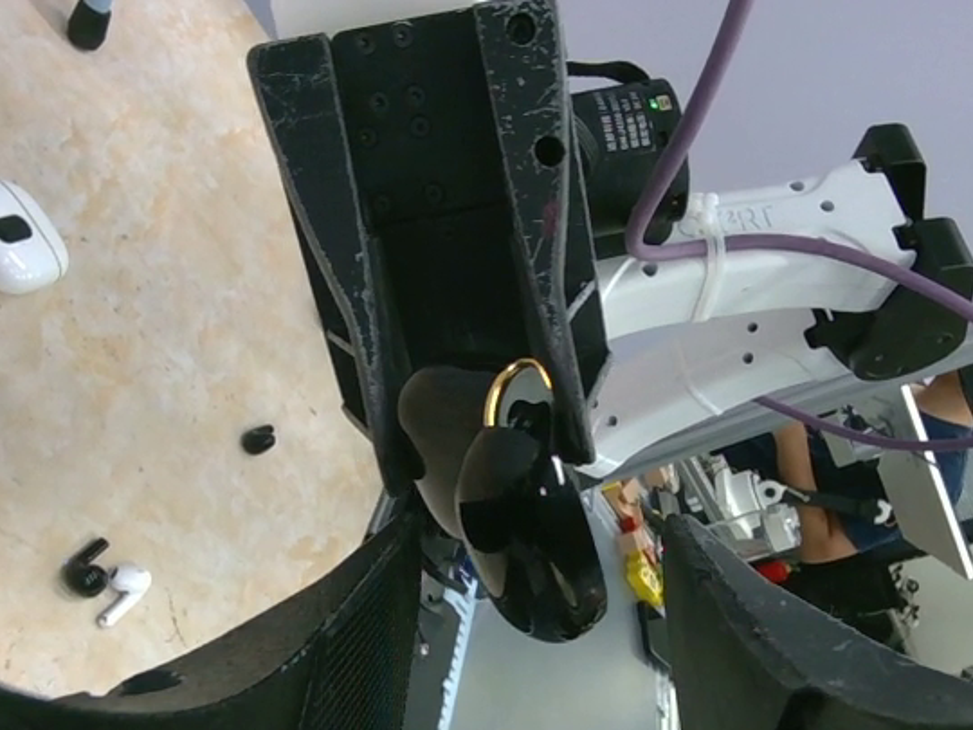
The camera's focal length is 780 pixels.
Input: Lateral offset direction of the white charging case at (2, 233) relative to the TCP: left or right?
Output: left
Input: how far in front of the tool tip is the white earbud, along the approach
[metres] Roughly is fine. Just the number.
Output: 0.10
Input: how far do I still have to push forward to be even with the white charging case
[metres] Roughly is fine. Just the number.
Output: 0.22
